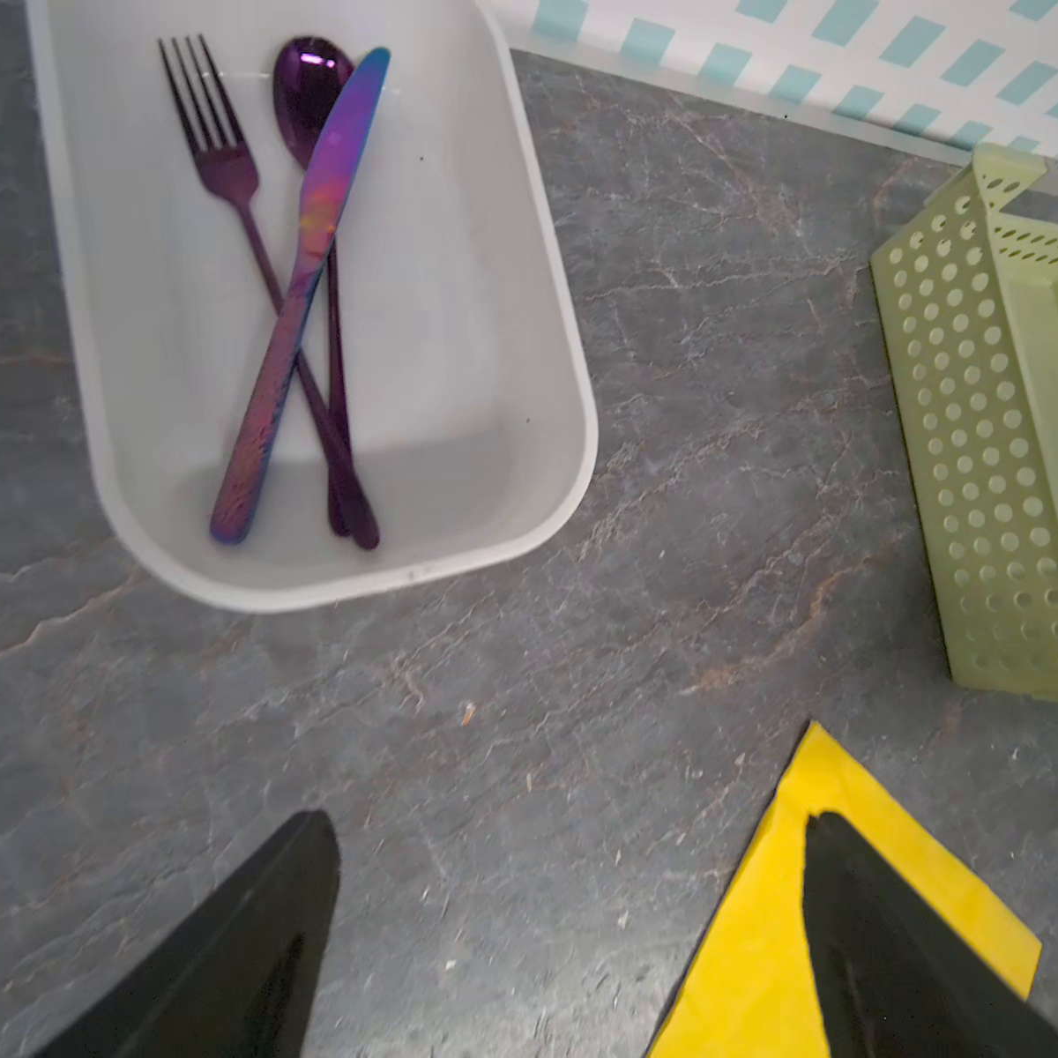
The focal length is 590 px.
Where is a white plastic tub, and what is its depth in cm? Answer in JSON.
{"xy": [469, 383], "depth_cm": 28.5}
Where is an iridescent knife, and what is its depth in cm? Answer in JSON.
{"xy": [346, 130], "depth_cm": 26.4}
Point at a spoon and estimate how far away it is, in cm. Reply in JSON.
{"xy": [310, 68], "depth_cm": 26.1}
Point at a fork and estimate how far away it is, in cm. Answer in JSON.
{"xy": [216, 141], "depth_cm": 25.8}
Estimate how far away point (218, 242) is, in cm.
25.5
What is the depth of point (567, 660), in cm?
27.9
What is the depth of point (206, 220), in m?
0.255
